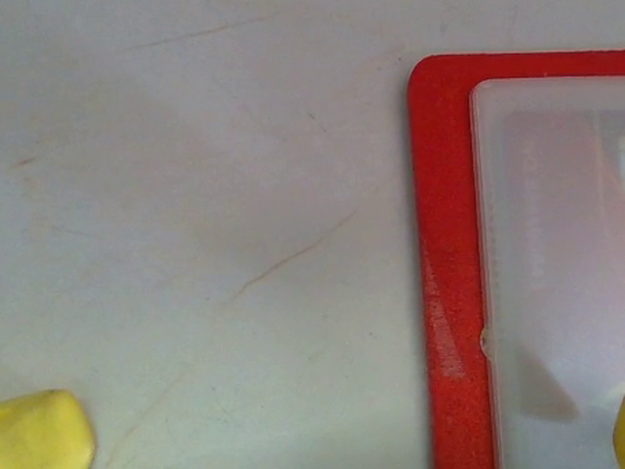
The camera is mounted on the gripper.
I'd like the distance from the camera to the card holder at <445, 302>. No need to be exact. 10 centimetres
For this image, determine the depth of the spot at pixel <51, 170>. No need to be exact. 10 centimetres
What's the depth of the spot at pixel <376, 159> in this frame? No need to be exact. 10 centimetres
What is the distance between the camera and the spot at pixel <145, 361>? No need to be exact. 10 centimetres
